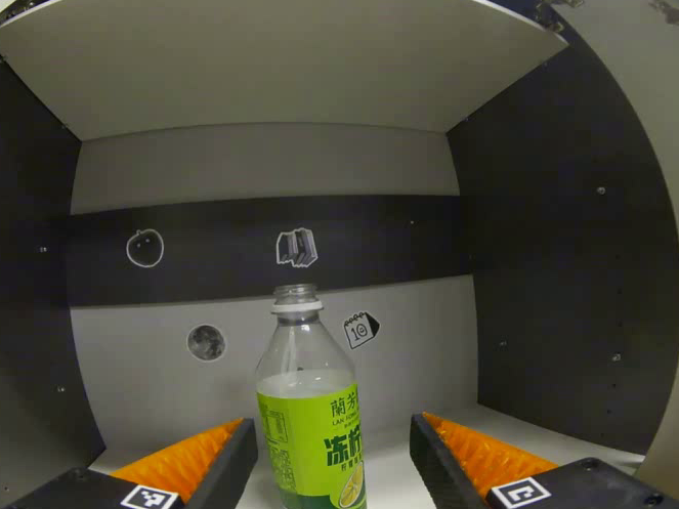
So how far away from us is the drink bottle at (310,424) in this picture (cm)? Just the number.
15.5
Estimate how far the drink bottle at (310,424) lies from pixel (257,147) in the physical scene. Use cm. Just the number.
32.5
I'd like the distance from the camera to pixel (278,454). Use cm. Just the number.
16.1
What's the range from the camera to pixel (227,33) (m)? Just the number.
0.201
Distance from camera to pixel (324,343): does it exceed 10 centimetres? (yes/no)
yes
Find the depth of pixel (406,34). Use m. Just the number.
0.224
